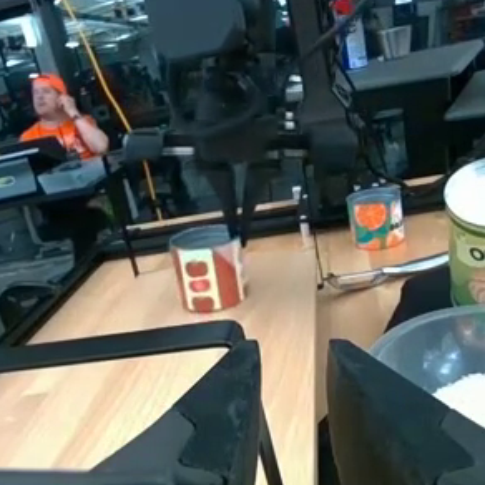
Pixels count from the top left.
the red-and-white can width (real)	2.3 in
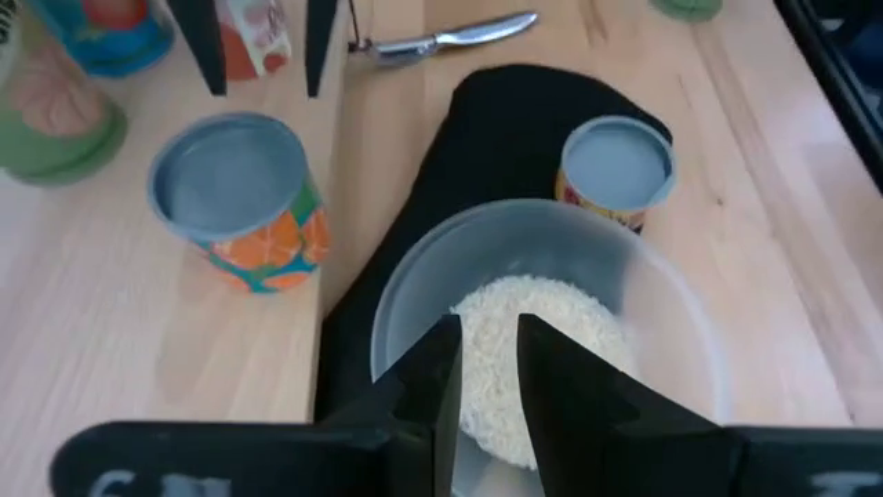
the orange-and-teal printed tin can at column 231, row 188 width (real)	2.3 in
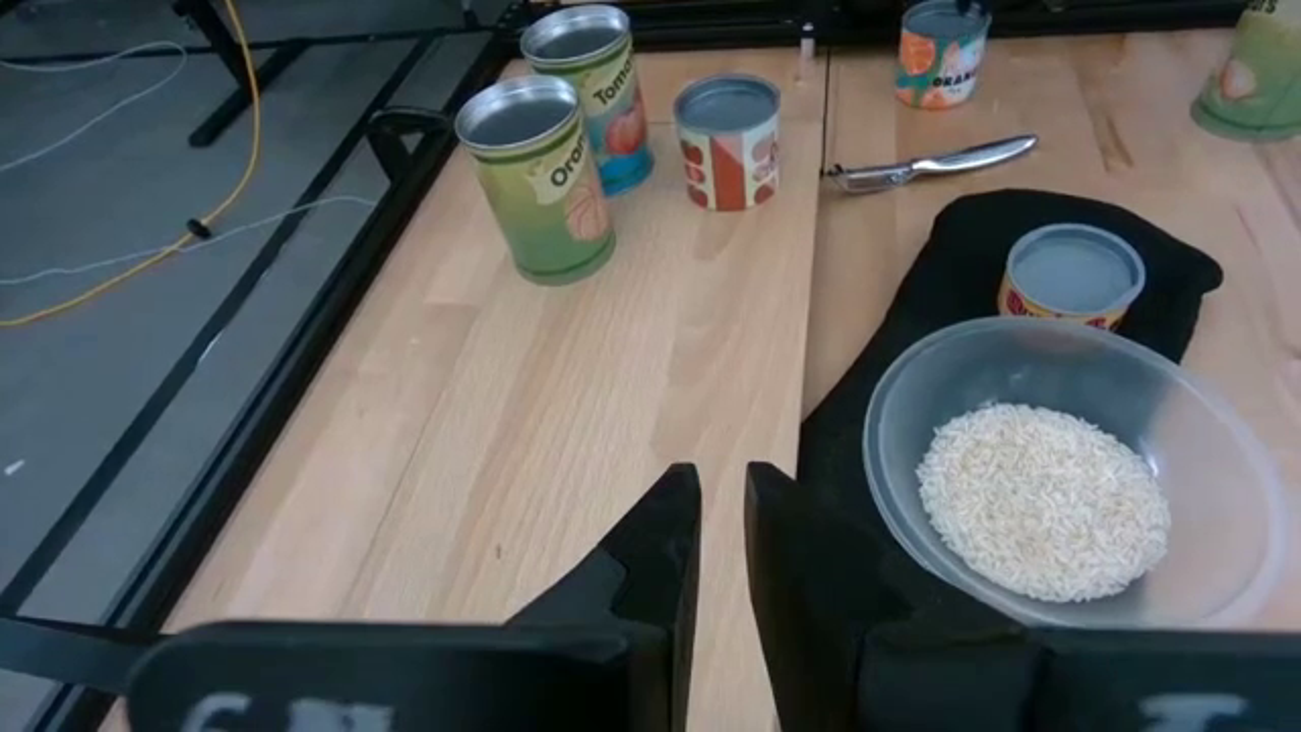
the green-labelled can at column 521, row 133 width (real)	2.4 in
